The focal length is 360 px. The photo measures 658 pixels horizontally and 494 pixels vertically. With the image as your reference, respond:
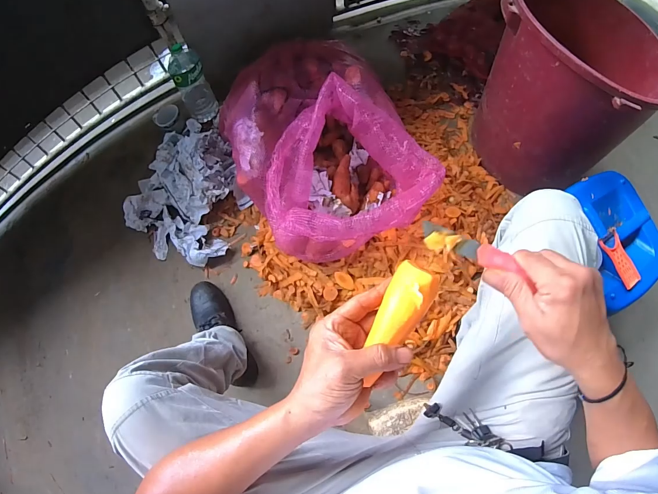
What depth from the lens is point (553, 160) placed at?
713 mm

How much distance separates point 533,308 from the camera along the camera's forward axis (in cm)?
26.5

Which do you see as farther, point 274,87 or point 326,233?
point 274,87

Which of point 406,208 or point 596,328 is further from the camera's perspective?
point 406,208

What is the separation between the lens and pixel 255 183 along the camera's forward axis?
0.810 m

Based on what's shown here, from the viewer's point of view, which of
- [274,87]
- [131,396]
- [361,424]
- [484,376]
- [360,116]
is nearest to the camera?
[131,396]

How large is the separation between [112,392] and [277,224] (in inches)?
19.10

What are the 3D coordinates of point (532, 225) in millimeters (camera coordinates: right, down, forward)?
(265, -28, 418)

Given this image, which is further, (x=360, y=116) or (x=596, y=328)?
(x=360, y=116)

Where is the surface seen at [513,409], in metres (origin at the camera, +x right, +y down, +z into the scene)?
(0.220, 0.203, 0.368)

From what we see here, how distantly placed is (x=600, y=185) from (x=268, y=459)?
2.459 feet

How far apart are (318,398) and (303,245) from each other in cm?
54.2

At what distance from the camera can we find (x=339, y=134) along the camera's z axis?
3.103ft

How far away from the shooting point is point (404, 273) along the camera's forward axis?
30.8 cm

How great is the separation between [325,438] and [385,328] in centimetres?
25.9

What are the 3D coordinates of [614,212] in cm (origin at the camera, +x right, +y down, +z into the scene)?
(59.5, -7.2, 58.0)

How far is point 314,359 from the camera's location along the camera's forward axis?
11.96 inches

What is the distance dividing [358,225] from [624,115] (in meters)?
0.590

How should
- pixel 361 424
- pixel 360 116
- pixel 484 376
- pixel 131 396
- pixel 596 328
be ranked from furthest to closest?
pixel 360 116
pixel 361 424
pixel 484 376
pixel 131 396
pixel 596 328

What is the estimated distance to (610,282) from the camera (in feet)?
1.702

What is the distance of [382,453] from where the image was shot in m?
0.411

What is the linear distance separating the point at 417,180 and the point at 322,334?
20.31 inches

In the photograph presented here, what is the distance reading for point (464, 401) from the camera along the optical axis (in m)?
0.418
